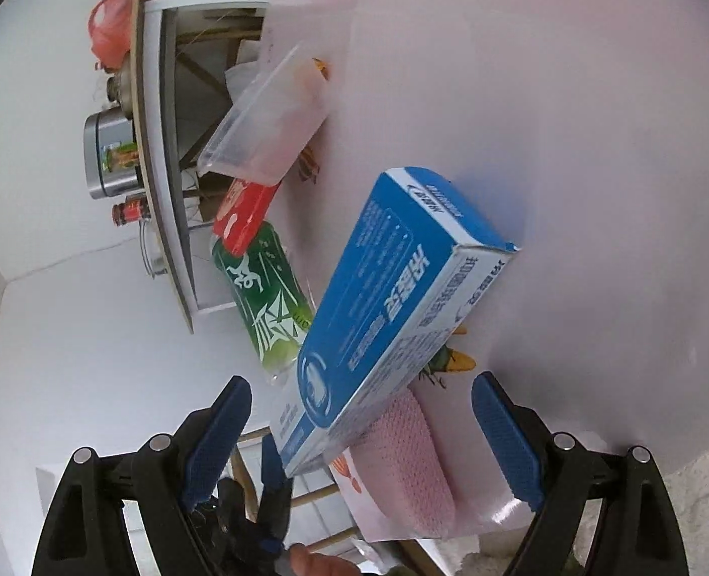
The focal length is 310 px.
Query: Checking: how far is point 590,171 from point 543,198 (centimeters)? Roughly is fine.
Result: ~2 cm.
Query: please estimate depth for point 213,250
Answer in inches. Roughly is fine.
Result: ~11 in.
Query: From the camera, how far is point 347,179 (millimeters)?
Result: ~198 mm.
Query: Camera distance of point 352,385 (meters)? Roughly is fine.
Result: ~0.12 m.
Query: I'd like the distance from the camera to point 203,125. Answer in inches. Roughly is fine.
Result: ~62 in.
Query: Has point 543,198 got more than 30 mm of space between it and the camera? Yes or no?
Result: Yes.
